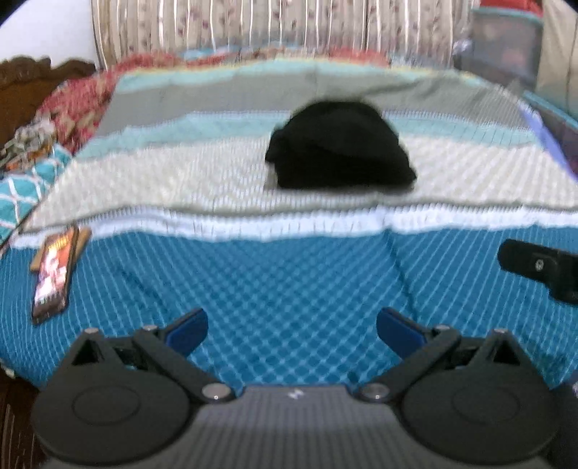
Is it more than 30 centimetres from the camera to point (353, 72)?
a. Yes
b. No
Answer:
a. Yes
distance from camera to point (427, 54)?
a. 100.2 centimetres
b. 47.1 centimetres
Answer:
a. 100.2 centimetres
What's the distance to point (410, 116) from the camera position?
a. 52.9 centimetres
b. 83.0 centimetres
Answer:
a. 52.9 centimetres
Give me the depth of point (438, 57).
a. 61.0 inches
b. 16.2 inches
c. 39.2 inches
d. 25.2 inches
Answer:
c. 39.2 inches
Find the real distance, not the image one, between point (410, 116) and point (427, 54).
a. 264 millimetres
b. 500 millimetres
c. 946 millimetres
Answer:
c. 946 millimetres
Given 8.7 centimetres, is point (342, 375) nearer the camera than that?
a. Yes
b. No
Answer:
b. No
